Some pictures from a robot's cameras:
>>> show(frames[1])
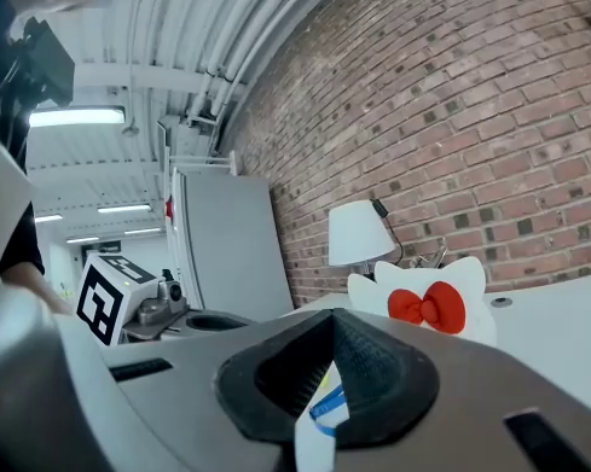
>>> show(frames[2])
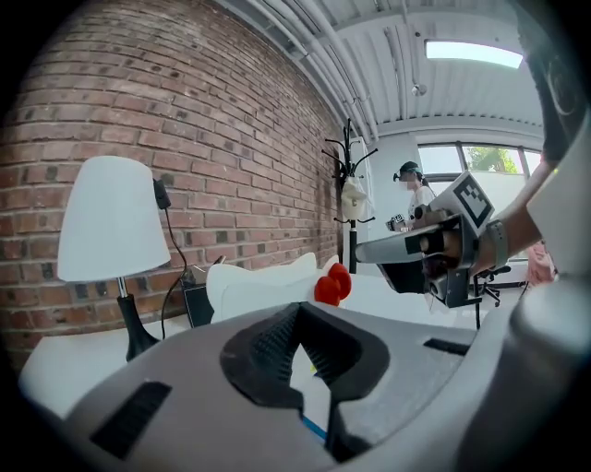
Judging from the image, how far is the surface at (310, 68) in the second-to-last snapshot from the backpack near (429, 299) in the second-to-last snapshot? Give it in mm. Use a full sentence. The distance of the surface at (310, 68) in the second-to-last snapshot from the backpack near (429, 299) in the second-to-last snapshot is about 1212 millimeters.
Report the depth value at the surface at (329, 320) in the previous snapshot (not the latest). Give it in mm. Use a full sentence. The distance from the camera to the surface at (329, 320) in the previous snapshot (not the latest) comes out to 104 millimeters.
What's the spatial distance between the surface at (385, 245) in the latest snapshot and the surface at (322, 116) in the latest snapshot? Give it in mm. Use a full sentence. Between the surface at (385, 245) in the latest snapshot and the surface at (322, 116) in the latest snapshot, the distance is 1599 millimeters.
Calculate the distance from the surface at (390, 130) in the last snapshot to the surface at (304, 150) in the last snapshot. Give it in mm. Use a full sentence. The estimated distance from the surface at (304, 150) in the last snapshot to the surface at (390, 130) in the last snapshot is 2224 millimeters.
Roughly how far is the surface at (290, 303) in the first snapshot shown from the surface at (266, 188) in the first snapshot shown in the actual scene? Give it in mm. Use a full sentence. The 3D distance between the surface at (290, 303) in the first snapshot shown and the surface at (266, 188) in the first snapshot shown comes to 755 millimeters.
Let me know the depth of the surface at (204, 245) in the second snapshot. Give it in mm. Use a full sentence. The camera is separated from the surface at (204, 245) in the second snapshot by 408 millimeters.
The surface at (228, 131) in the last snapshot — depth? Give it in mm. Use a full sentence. From where the picture was taken, the surface at (228, 131) in the last snapshot is about 444 millimeters away.
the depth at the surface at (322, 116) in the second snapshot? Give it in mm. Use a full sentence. The camera is separated from the surface at (322, 116) in the second snapshot by 1154 millimeters.
